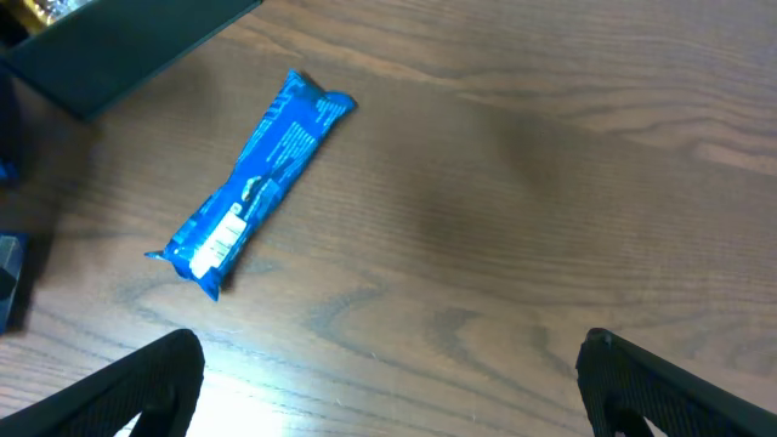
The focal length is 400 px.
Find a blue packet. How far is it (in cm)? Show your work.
Position in the image: (306, 109)
Edge pixels: (182, 276), (317, 87)
Size in the image = sqrt((317 - 182)^2 + (276 - 87)^2) = 232 px
Physical size: about 16.7 cm
Depth = focal length * physical size / size in the image = 400 * 16.7 / 232 = 28.8 cm
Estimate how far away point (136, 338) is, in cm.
28.3
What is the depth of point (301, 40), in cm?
34.8
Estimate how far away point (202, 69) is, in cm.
33.3
